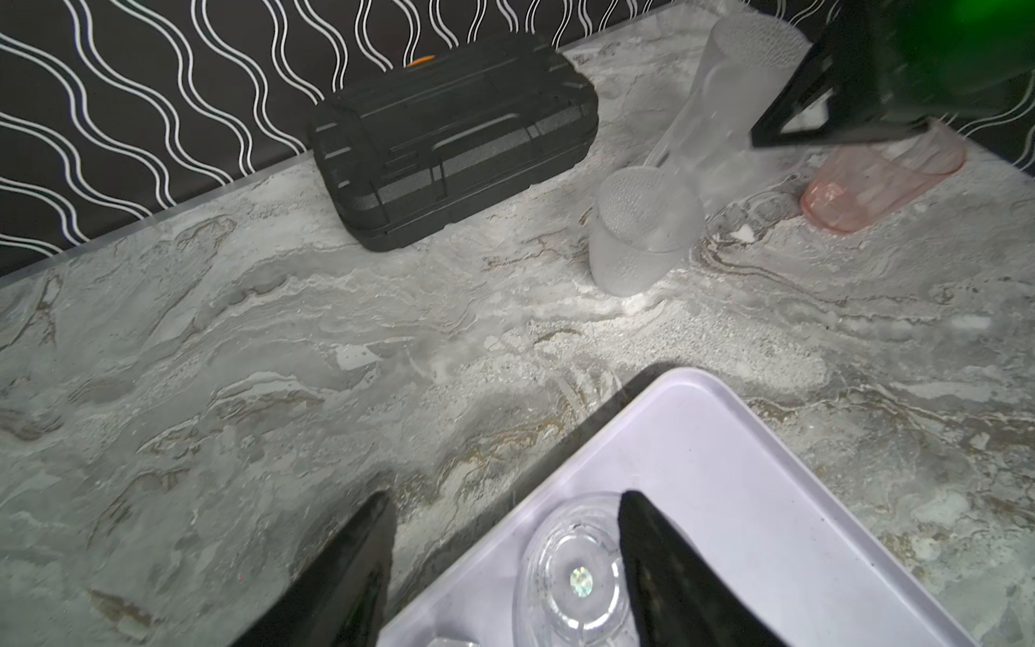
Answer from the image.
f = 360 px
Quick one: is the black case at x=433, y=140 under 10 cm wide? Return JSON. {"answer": false}
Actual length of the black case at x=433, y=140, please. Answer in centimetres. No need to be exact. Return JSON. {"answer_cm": 23}
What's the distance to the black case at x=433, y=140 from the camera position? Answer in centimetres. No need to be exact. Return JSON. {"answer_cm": 29}
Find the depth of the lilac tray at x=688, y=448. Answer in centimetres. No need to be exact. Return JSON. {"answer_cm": 25}
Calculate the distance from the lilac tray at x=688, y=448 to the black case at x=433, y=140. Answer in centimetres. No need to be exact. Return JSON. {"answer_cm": 29}
